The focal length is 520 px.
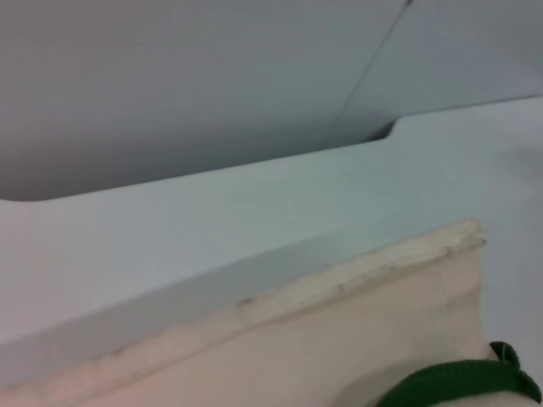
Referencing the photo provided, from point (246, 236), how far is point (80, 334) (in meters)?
0.124

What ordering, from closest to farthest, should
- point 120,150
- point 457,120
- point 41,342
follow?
point 41,342
point 120,150
point 457,120

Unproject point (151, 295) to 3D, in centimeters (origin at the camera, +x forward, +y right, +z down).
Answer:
(29.5, -6.5, 5.1)

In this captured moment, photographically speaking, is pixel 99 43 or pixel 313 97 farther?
pixel 313 97

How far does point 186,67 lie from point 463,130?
0.365 metres

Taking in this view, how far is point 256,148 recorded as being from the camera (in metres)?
0.439

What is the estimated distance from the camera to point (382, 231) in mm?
401

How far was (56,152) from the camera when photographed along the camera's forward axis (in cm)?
32.7

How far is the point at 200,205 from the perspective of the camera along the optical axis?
353 mm

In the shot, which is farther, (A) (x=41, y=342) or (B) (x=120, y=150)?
(B) (x=120, y=150)

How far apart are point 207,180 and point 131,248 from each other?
81 mm

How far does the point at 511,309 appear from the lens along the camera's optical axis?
0.397 metres

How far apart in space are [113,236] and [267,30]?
0.518 feet

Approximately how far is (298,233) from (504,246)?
7.83 inches

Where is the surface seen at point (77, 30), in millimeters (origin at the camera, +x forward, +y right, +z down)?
(259, -93, -87)

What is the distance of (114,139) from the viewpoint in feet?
1.123

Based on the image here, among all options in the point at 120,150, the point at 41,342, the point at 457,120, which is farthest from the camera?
the point at 457,120

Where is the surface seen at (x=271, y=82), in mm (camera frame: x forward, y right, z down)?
(370, 4, -88)

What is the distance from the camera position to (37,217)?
0.992 ft

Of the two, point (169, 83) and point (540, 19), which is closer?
point (169, 83)

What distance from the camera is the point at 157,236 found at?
324 mm

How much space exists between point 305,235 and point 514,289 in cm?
18.1

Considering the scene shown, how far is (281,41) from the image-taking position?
33.6cm
